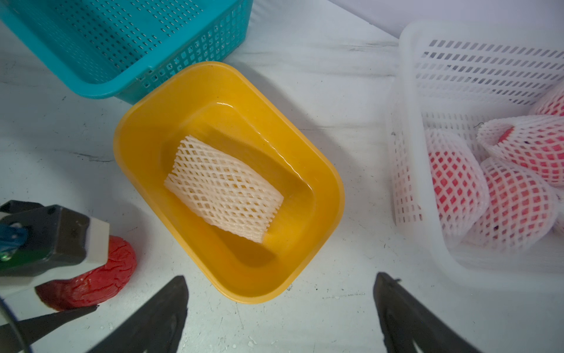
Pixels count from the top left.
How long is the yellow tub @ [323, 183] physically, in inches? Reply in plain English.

The physical length of the yellow tub @ [323, 183] comes to roughly 9.6 in.

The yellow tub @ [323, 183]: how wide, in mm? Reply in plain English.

In reality, the yellow tub @ [323, 183] is 165 mm wide.

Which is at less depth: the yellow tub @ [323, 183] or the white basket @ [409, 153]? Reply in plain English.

Weighing the yellow tub @ [323, 183] against the white basket @ [409, 153] for camera distance, the nearer is the white basket.

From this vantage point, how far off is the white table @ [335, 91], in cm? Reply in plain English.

In camera coordinates, the white table @ [335, 91] has a depth of 31.9 cm.

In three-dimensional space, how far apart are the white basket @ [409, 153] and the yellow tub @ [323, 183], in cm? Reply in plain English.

Straight-line distance, the white basket @ [409, 153] to the yellow tub @ [323, 183]: 9.2 cm.

